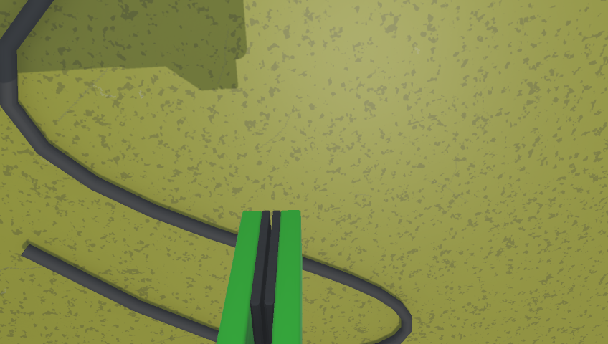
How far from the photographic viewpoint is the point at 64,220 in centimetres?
23.1

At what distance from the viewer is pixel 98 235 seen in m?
0.237

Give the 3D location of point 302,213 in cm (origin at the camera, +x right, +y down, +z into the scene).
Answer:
(-0.1, 2.2, 24.1)

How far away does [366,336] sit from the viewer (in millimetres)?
293

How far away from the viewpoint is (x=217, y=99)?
0.674 ft

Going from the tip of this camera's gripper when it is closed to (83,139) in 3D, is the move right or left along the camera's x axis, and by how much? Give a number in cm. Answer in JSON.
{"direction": "left", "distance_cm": 9.3}

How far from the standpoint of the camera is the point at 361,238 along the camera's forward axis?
0.253 meters

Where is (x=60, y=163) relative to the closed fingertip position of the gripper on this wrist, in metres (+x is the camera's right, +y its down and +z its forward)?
(-0.102, -0.023, 0.075)

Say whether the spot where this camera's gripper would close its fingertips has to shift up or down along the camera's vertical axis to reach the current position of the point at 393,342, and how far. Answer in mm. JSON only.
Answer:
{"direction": "down", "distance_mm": 89}

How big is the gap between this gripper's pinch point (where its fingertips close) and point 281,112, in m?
0.092

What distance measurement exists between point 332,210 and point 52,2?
0.156 meters

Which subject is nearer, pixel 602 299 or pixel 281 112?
pixel 281 112

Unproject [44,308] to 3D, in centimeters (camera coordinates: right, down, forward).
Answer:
(-14.7, 7.8, 25.9)

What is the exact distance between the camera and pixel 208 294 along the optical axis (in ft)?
0.867

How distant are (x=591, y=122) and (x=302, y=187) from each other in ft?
0.484

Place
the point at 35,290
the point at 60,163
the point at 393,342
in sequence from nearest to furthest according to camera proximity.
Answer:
1. the point at 60,163
2. the point at 35,290
3. the point at 393,342

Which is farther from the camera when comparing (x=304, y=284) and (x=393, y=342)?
(x=393, y=342)

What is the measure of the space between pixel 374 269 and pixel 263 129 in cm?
11.0

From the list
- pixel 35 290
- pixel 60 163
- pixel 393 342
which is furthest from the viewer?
pixel 393 342

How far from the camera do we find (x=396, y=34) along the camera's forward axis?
0.198m

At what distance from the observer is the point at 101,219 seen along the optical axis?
23.3 centimetres

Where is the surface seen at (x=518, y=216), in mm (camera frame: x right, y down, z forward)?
(119, 25, 254)

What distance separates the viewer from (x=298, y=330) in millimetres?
90

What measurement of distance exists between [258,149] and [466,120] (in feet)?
0.334

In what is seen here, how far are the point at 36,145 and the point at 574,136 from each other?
0.257m

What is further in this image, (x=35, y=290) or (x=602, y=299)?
(x=602, y=299)

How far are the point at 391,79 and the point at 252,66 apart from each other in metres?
0.063
